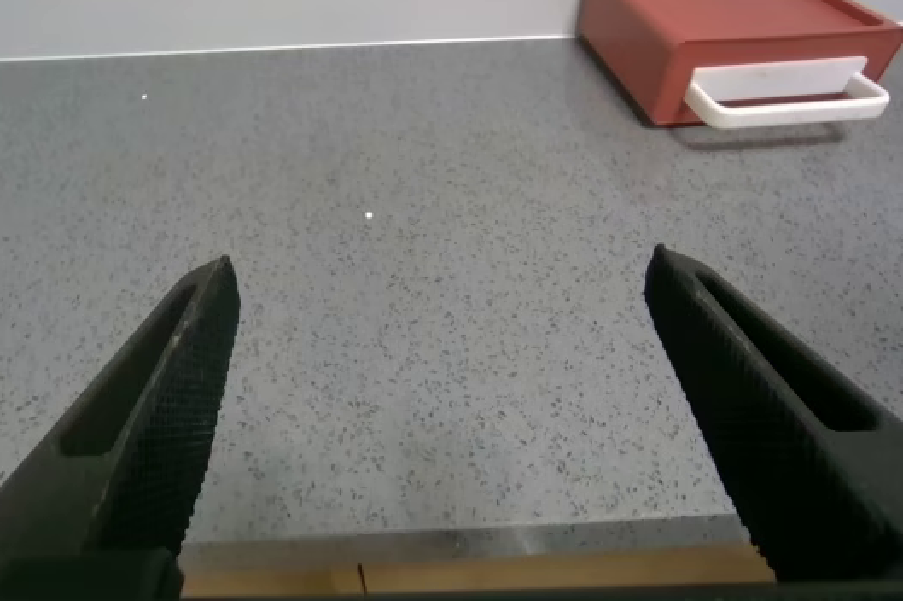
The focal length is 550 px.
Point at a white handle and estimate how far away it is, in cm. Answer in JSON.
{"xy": [796, 79], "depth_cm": 46.6}
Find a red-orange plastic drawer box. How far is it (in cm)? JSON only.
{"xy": [709, 48], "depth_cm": 44.4}
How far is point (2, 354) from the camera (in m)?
0.330
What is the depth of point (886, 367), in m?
0.313
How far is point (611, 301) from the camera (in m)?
0.352
